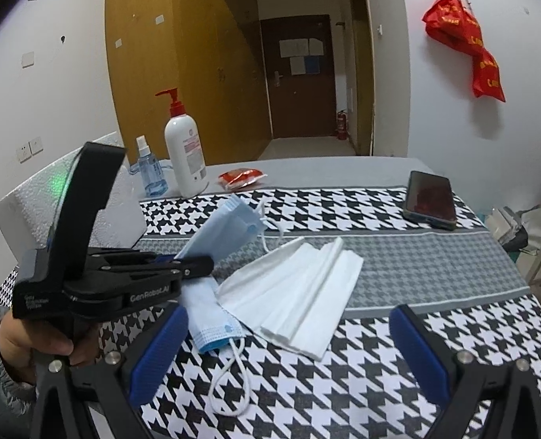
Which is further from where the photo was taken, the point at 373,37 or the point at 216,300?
the point at 373,37

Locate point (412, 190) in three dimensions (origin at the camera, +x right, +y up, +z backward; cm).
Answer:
(21.4, 4.8, -32.2)

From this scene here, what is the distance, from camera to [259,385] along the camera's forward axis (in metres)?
0.140

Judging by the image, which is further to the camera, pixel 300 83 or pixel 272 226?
pixel 300 83

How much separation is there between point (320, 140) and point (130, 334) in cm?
369.6

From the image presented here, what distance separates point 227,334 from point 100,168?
142mm

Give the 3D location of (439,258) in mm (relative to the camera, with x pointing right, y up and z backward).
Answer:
(181, -40, -213)

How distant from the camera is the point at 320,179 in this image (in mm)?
412

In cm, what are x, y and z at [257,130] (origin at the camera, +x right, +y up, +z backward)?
(-17.7, 115.3, -298.9)

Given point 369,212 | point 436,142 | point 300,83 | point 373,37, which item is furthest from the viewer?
point 300,83

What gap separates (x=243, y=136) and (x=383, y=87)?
1.516 metres

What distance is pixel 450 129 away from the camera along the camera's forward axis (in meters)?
0.989

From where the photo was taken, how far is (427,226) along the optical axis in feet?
0.856

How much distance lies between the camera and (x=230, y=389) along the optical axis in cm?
13.9

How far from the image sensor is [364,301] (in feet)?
0.621

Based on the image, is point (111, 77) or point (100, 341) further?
point (111, 77)

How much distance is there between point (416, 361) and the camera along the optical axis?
69mm

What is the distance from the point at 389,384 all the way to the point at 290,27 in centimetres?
406.3

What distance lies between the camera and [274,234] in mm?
291

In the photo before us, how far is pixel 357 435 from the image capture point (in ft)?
0.317

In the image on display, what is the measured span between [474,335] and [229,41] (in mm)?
2603

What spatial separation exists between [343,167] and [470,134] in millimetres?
1168

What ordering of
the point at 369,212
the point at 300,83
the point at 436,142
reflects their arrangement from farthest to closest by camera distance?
the point at 300,83 → the point at 436,142 → the point at 369,212
